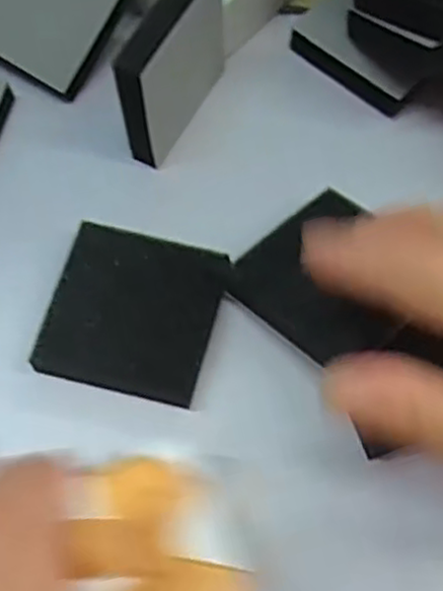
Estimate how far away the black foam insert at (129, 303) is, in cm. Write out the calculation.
Edges: (53, 294), (212, 333)
True size: about 6.7 cm
Apparent size = sqrt((212 - 53)^2 + (333 - 294)^2) = 164 px
Focal length: about 740 px
Depth = focal length * true size / apparent size = 740 * 6.7 / 164 = 30.2 cm
